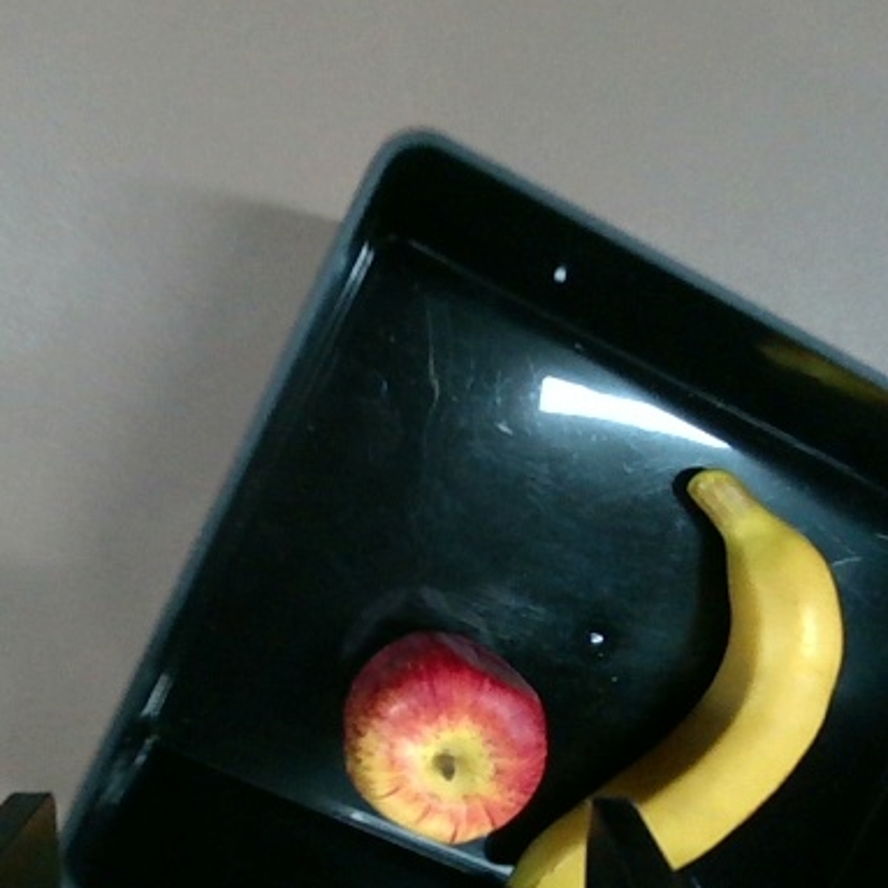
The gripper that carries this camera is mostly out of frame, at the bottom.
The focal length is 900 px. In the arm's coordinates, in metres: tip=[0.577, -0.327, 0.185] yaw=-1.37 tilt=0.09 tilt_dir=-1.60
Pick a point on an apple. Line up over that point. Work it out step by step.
Apple: at (446, 726)
Spot straight below the gripper: (310, 611)
Offset right in the image ≈ 0.043 m
Offset up in the image ≈ -0.027 m
Image right, in the arm's axes = (cos(yaw), sin(yaw)) = (cos(-1.37), sin(-1.37)) = (0.199, -0.980)
Image up, in the arm's axes = (-sin(yaw), cos(yaw)) = (0.980, 0.199)
Move = offset right × image right + offset up × image up = 0.043 × (0.199, -0.980) + (-0.027) × (0.980, 0.199) = (-0.018, -0.048) m
New position = tip + move = (0.577, -0.327) + (-0.018, -0.048) = (0.559, -0.375) m
Length of the move = √((-0.018)² + (-0.048)²) = 0.051 m
Lined up before the move (within 0.02 m)? 0.051 ≥ 0.02, so no
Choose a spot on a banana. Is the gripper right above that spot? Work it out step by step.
Banana: at (750, 729)
Spot straight below the gripper: (310, 611)
Offset right in the image ≈ 0.163 m
Offset up in the image ≈ -0.043 m
Image right, in the arm's axes = (cos(yaw), sin(yaw)) = (cos(-1.37), sin(-1.37)) = (0.199, -0.980)
Image up, in the arm's axes = (-sin(yaw), cos(yaw)) = (0.980, 0.199)
Move = offset right × image right + offset up × image up = 0.163 × (0.199, -0.980) + (-0.043) × (0.980, 0.199) = (-0.010, -0.168) m
New position = tip + move = (0.577, -0.327) + (-0.010, -0.168) = (0.567, -0.495) m
Length of the move = √((-0.010)² + (-0.168)²) = 0.168 m
Lined up (within 0.02 m)? 0.168 ≥ 0.02, so no
